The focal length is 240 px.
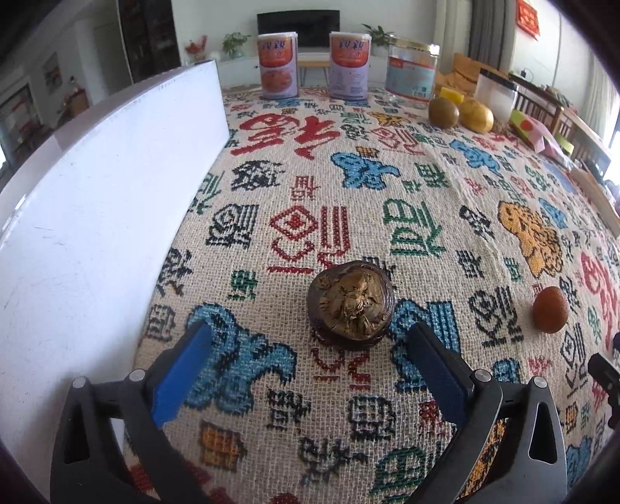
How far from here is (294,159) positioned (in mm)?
206

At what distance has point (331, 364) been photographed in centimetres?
10.4

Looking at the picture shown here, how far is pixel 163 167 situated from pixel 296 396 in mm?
155

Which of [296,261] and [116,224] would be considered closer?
[116,224]

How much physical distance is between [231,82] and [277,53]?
100.72 inches

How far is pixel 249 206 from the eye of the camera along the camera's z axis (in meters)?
0.168

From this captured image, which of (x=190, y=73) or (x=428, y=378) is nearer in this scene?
(x=428, y=378)

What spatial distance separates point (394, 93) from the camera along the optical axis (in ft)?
1.048

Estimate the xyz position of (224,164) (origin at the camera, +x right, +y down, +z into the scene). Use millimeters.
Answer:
(-80, -89, 208)

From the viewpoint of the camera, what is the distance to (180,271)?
136 millimetres

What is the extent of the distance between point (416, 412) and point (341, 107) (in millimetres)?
360

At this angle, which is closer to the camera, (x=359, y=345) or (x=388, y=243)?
(x=359, y=345)

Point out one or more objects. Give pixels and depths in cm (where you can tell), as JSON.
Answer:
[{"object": "white board", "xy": [97, 216]}, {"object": "yellow fruit", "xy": [475, 116], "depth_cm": 25.7}, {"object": "small round orange-brown fruit", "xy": [550, 310]}, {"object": "clear jar", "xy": [412, 73]}, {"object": "greenish-brown round fruit", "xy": [444, 111], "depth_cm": 24.4}, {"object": "patterned tablecloth", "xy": [387, 186], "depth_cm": 18.1}]

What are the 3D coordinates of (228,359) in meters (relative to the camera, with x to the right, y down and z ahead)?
(-0.039, 0.050, 0.105)

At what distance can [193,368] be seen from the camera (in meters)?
0.085

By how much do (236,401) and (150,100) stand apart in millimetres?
172

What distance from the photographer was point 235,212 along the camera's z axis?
16.5cm

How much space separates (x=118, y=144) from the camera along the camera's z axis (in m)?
0.083
